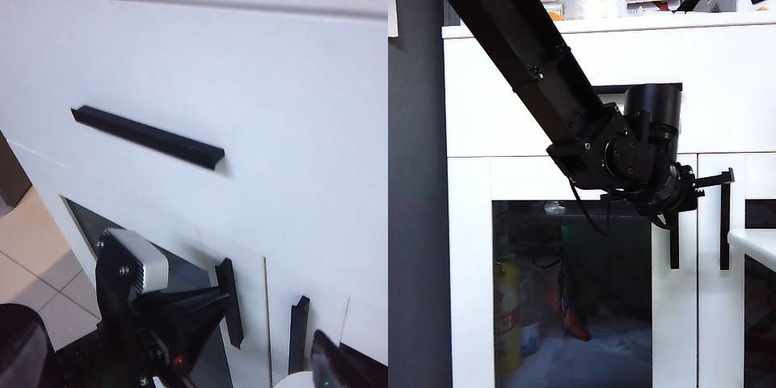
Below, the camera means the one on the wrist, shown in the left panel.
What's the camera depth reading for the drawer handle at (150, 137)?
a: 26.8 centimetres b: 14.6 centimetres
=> a
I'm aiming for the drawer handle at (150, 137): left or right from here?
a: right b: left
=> b
